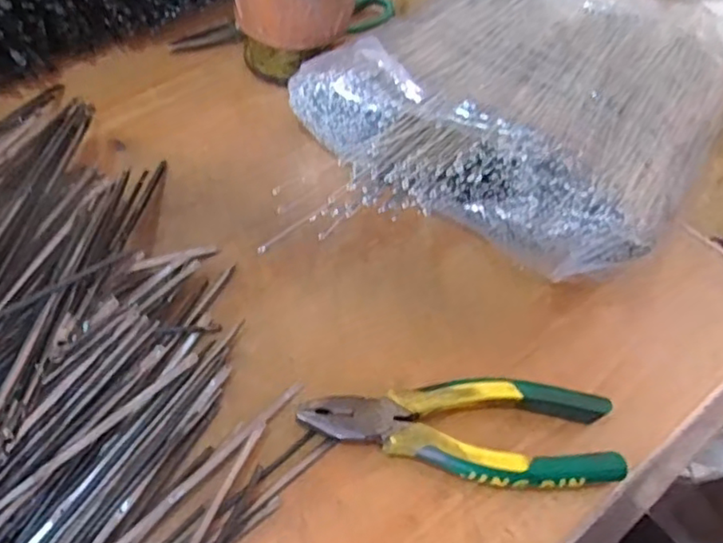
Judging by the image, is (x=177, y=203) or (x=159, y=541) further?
(x=177, y=203)

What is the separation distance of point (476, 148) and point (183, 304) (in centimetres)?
18.0

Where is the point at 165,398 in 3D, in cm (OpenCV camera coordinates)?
(-10.1, 6.5, 29.5)

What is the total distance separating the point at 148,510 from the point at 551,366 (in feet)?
0.76

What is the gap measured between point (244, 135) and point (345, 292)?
14.8 cm

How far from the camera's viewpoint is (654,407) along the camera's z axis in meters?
0.36

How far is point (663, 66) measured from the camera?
42.9cm

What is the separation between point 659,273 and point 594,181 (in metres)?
0.10

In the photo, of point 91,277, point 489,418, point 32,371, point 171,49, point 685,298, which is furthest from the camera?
point 171,49

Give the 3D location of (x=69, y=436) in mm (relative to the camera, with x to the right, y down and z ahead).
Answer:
(-140, 79, 267)

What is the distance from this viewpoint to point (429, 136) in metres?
0.37

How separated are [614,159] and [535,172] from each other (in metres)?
0.04

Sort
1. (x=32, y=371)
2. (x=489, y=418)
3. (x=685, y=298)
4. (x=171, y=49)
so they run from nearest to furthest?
(x=32, y=371), (x=489, y=418), (x=685, y=298), (x=171, y=49)

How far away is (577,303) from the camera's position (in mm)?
397

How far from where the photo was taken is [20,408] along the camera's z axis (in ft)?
0.79

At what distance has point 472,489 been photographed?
1.025 ft

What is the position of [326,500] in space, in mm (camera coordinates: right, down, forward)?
(-18, 111, 291)

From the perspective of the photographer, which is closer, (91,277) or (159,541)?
(159,541)

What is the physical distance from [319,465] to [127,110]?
288 mm

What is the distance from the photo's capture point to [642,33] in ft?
1.47

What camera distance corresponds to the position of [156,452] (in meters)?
0.28

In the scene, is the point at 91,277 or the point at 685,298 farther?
the point at 685,298

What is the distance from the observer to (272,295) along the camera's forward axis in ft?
1.17
